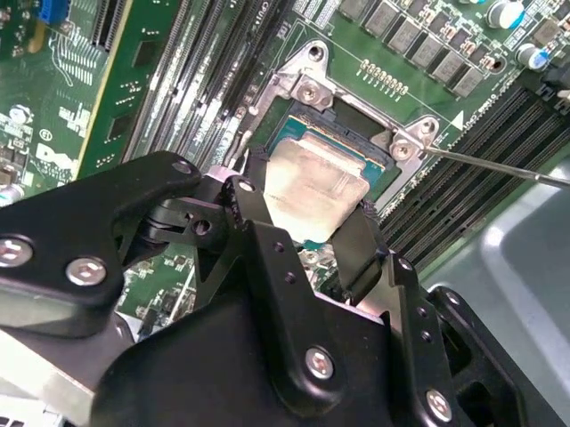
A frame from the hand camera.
From the viewpoint of this photo, pixel column 334, row 112 is 14.2 centimeters away.
The distance from pixel column 564, row 308 to pixel column 334, row 112 is 11.7 centimeters.
Relative to the camera, pixel column 516, row 414 sits at a depth of 8.1 centimeters.
